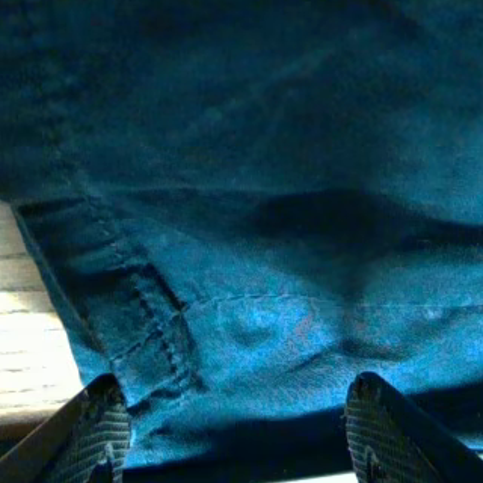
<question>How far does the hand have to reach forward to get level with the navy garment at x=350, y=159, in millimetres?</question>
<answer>6 millimetres</answer>
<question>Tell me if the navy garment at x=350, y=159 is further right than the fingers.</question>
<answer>Yes</answer>
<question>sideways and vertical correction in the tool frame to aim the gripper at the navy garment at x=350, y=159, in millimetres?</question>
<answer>Right by 19 millimetres, then up by 47 millimetres</answer>
